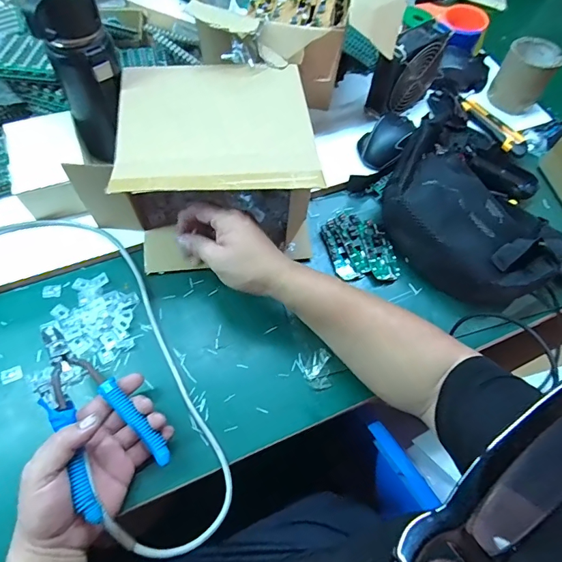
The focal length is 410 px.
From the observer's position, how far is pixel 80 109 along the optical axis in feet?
1.759

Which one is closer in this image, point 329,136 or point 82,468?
point 82,468

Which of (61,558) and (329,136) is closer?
(61,558)

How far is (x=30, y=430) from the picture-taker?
444 millimetres

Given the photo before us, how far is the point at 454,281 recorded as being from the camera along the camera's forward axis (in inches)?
20.89

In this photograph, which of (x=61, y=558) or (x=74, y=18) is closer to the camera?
(x=61, y=558)

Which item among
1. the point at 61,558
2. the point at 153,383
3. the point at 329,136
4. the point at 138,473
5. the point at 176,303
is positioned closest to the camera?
the point at 61,558

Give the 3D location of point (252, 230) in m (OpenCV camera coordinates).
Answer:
(-0.031, -0.055, 0.438)

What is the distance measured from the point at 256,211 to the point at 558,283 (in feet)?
1.395

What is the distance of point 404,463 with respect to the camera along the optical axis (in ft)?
1.650

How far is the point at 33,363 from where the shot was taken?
47.4cm

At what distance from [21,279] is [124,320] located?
0.154 m

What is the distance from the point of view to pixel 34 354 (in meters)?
0.480

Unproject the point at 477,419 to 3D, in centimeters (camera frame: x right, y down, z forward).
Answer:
(17.8, 12.6, 36.9)

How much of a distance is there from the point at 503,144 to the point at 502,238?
20.6 cm

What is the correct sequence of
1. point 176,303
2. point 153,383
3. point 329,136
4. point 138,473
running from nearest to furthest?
point 138,473 → point 153,383 → point 176,303 → point 329,136

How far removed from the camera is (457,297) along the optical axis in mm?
536

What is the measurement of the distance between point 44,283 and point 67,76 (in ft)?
0.843

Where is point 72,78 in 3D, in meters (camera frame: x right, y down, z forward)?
(-0.253, -0.246, 0.493)

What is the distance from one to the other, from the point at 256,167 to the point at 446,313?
313 mm

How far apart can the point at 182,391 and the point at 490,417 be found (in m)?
0.321

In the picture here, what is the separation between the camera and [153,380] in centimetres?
47.8

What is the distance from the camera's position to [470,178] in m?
0.571
